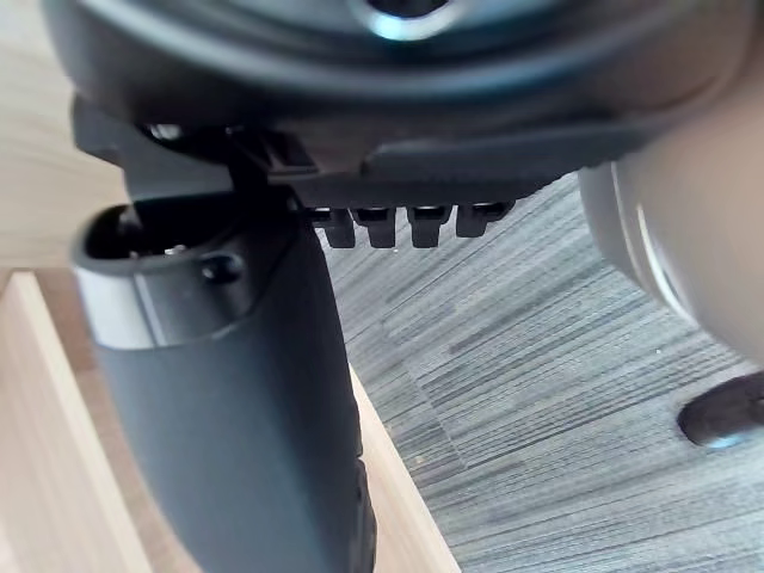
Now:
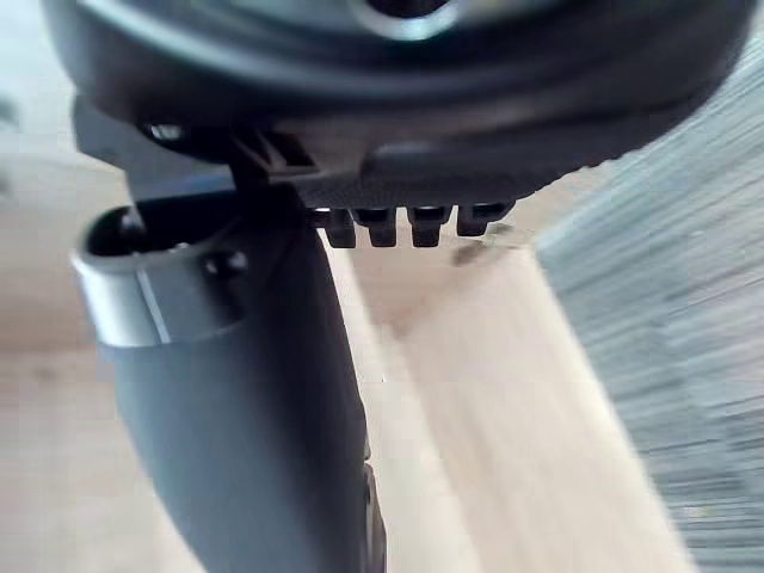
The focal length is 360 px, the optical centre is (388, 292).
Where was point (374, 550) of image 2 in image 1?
on the gripper
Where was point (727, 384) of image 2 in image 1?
[430, 355]
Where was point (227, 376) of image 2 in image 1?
on the gripper
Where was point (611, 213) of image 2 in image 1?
hidden
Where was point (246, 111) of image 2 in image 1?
on the gripper
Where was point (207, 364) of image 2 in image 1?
on the gripper
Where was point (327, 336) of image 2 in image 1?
on the gripper
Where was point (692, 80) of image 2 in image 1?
on the gripper
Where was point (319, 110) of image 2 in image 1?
on the gripper
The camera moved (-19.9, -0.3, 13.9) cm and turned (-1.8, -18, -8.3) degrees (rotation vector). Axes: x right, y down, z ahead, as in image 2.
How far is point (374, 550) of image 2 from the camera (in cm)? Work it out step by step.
In image 1: it moves with the camera, so can't triangulate
Depth ≈ 9.0 cm
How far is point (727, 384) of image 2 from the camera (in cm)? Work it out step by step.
In image 1: (430, 355)
Lens distortion: small
Corrected for the turn = (430, 355) rotated by (1.8, 18, 8.3) degrees = (542, 363)
Shift in x = 542 − 727 = -185 px
Pixels from centre = 542 − 388 = 154 px
Depth = (focal length × move right − pixels from centre × move ahead) / shift = (360 × (-19.9) − 154 × 13.9) / (-185) = (-7164 − 2140.6) / (-185) = -9304.6 / (-185) = 50.3 cm
